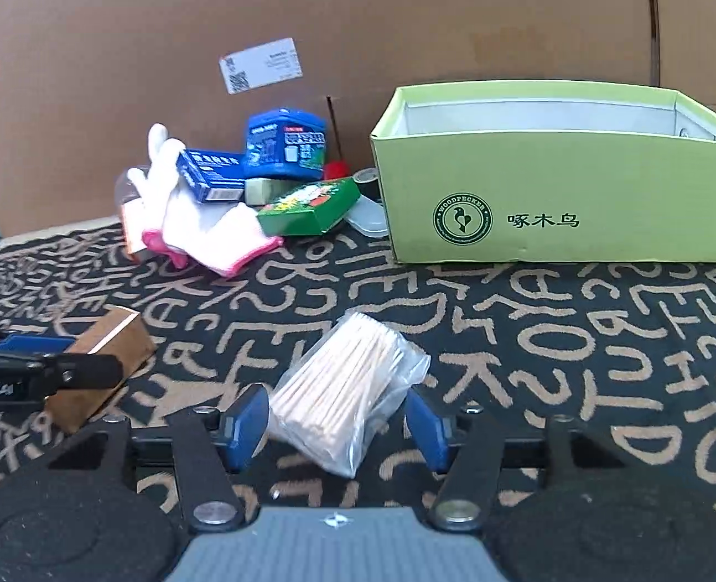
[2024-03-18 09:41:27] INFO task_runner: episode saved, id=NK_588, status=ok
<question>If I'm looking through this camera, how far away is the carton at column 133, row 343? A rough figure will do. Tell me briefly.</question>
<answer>Maybe 9 inches.</answer>
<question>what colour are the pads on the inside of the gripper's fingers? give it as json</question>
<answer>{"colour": "blue"}</answer>
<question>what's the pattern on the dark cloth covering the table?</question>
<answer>tan letters scattered on black</answer>
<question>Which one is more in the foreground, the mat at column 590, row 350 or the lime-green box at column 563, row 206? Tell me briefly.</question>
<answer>That's the mat.</answer>
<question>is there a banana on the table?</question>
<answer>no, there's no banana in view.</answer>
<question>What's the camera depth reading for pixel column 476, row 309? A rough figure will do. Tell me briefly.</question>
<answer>It's roughly 9 inches from the lens.</answer>
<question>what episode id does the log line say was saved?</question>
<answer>NK_588</answer>
